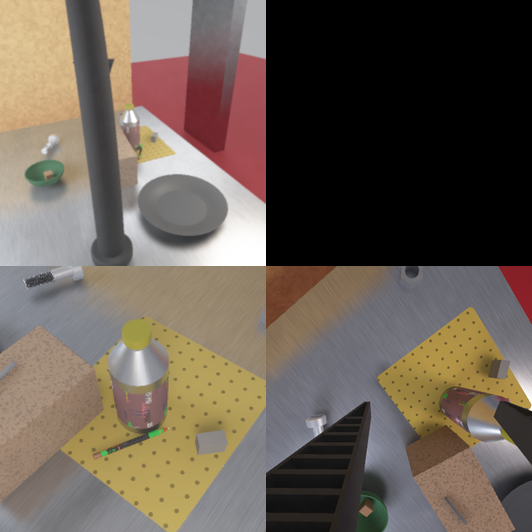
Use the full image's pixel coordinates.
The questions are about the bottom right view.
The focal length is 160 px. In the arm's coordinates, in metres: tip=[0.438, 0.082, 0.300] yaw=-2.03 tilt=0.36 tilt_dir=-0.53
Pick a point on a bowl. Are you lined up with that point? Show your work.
Bowl: at (374, 519)
Where the gripper would land: (398, 380)
Error right in the image ≈ -0.055 m
Error up in the image ≈ -0.325 m
Image right, in the arm's axes = (cos(yaw), sin(yaw)) = (cos(-2.03), sin(-2.03)) = (-0.443, -0.896)
Image up, in the arm's axes = (-sin(yaw), cos(yaw)) = (0.896, -0.443)
Move = error right × image right + error up × image up = -0.055 × (-0.443, -0.896) + (-0.325) × (0.896, -0.443) = (-0.267, 0.193) m
New position = tip + move = (0.438, 0.082) + (-0.267, 0.193) = (0.171, 0.275) m
Length of the move = √((-0.267)² + 0.193²) = 0.329 m
Lined up (within 0.02 m)? 0.329 ≥ 0.02, so no
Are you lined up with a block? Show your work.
Block: at (499, 369)
Where the gripper would land: (398, 380)
Error right in the image ≈ 0.191 m
Error up in the image ≈ 0.022 m
Image right, in the arm's axes = (cos(yaw), sin(yaw)) = (cos(-2.03), sin(-2.03)) = (-0.443, -0.896)
Image up, in the arm's axes = (-sin(yaw), cos(yaw)) = (0.896, -0.443)
Move = error right × image right + error up × image up = 0.191 × (-0.443, -0.896) + 0.022 × (0.896, -0.443) = (-0.065, -0.181) m
New position = tip + move = (0.438, 0.082) + (-0.065, -0.181) = (0.373, -0.099) m
Length of the move = √((-0.065)² + (-0.181)²) = 0.192 m
Lined up (within 0.02 m)? 0.192 ≥ 0.02, so no
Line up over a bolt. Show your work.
Bolt: at (317, 423)
Where the gripper would land: (398, 380)
Error right in the image ≈ -0.160 m
Error up in the image ≈ -0.080 m
Image right, in the arm's axes = (cos(yaw), sin(yaw)) = (cos(-2.03), sin(-2.03)) = (-0.443, -0.896)
Image up, in the arm's axes = (-sin(yaw), cos(yaw)) = (0.896, -0.443)
Move = error right × image right + error up × image up = -0.160 × (-0.443, -0.896) + (-0.080) × (0.896, -0.443) = (-0.001, 0.179) m
New position = tip + move = (0.438, 0.082) + (-0.001, 0.179) = (0.437, 0.261) m
Length of the move = √((-0.001)² + 0.179²) = 0.179 m
Lined up before the move (within 0.02 m)? 0.179 ≥ 0.02, so no
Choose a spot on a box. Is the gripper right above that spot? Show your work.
Box: at (457, 482)
Where the gripper would land: (398, 380)
Error right in the image ≈ 0.089 m
Error up in the image ≈ -0.160 m
Image right, in the arm's axes = (cos(yaw), sin(yaw)) = (cos(-2.03), sin(-2.03)) = (-0.443, -0.896)
Image up, in the arm's axes = (-sin(yaw), cos(yaw)) = (0.896, -0.443)
Move = error right × image right + error up × image up = 0.089 × (-0.443, -0.896) + (-0.160) × (0.896, -0.443) = (-0.183, -0.009) m
New position = tip + move = (0.438, 0.082) + (-0.183, -0.009) = (0.255, 0.073) m
Length of the move = √((-0.183)² + (-0.009)²) = 0.183 m
Lined up (within 0.02 m)? 0.183 ≥ 0.02, so no
